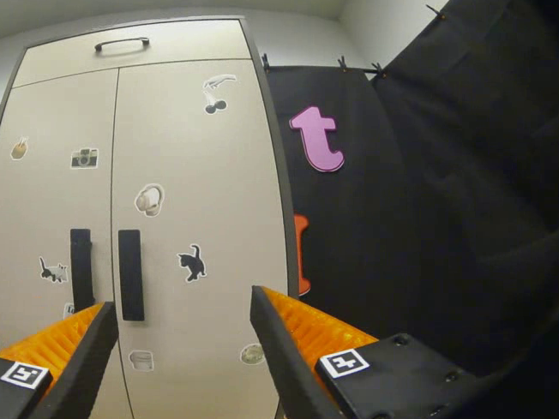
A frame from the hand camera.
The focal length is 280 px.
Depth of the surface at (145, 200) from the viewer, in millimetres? 373 millimetres
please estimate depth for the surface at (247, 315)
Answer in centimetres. 38.6 centimetres
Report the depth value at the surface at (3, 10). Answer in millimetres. 730 millimetres
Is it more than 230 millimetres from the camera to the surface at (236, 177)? yes
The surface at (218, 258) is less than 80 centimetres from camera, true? yes
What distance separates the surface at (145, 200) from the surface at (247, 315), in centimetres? 25.3 centimetres
